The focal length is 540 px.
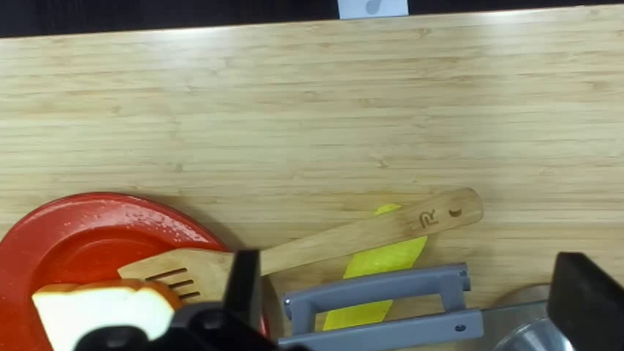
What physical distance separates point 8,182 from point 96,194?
0.297 feet

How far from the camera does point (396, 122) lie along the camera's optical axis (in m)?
0.400

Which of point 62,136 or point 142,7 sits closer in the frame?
point 62,136

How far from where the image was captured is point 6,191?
0.460 m

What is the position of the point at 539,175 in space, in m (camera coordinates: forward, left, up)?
(0.397, -0.168, -0.001)

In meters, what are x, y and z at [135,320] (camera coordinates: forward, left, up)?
(0.433, 0.144, -0.119)

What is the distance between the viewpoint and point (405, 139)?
15.86 inches

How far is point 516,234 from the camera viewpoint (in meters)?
0.411

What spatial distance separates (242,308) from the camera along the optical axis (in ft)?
0.408

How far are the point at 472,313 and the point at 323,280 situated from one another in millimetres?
145

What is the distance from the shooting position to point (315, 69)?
399mm

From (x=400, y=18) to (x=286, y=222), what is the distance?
0.581ft

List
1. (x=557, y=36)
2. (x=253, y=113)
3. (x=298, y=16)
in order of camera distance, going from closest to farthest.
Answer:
1. (x=557, y=36)
2. (x=253, y=113)
3. (x=298, y=16)

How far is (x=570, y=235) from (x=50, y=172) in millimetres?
420

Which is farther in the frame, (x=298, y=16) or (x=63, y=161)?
(x=298, y=16)

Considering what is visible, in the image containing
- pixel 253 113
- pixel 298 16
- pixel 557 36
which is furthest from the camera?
pixel 298 16

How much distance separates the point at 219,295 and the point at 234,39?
7.74 inches

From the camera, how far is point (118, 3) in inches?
54.23

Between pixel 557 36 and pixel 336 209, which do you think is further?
pixel 336 209

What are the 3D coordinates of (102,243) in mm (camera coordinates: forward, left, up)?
(454, 178, -58)

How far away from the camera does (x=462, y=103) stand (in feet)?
1.281

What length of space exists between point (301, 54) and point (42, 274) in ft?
0.974

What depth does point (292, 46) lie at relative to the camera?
39.6 cm
